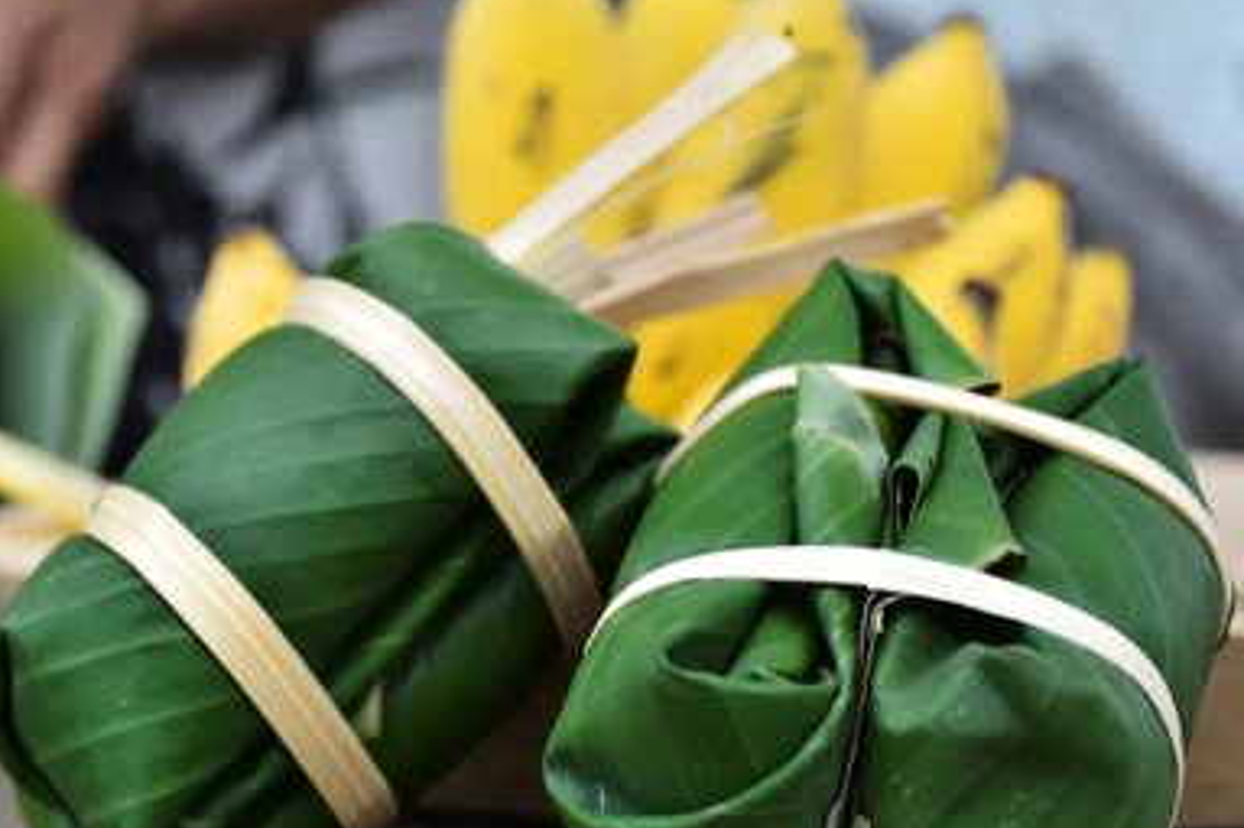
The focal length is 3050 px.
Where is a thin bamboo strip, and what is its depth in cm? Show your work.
Position in the image: (768, 264)
Edges: (583, 306), (946, 215)
Apparent span = sqrt((946 - 583)^2 + (306 - 215)^2) = 374 px
Actual span: about 7.2 cm
Distance = focal length * actual span / apparent span = 3050 * 7.2 / 374 = 58.7 cm
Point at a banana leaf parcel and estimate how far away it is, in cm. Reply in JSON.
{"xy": [885, 690], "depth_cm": 46.3}
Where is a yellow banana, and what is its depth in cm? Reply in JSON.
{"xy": [803, 102], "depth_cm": 70.5}
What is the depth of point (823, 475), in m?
0.488
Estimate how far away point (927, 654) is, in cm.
46.8
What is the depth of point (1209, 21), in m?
0.822
